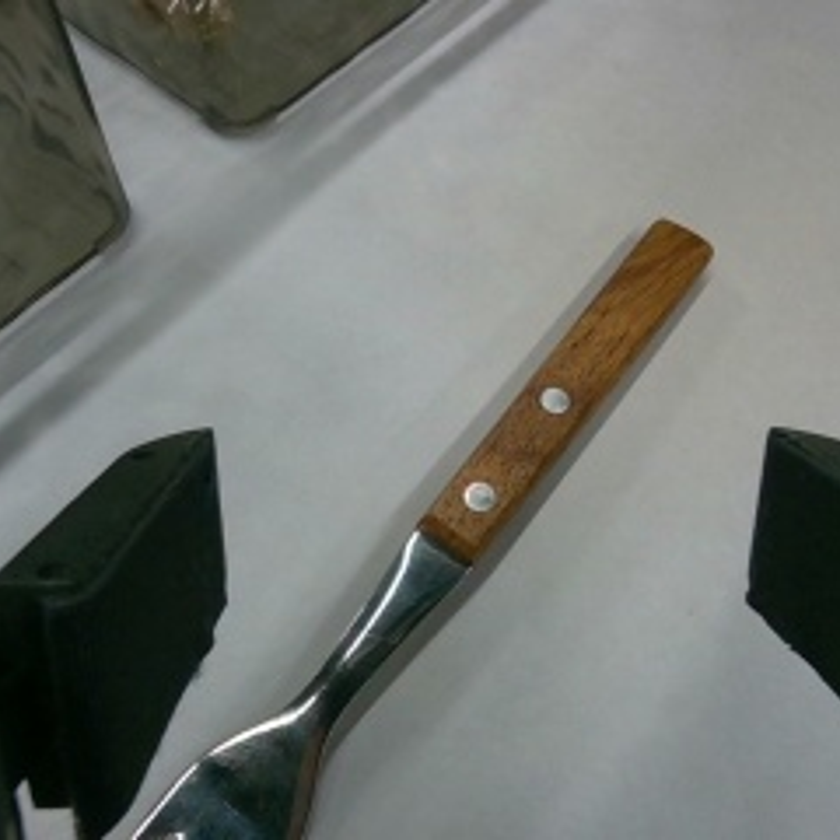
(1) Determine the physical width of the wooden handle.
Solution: 1.4 centimeters.
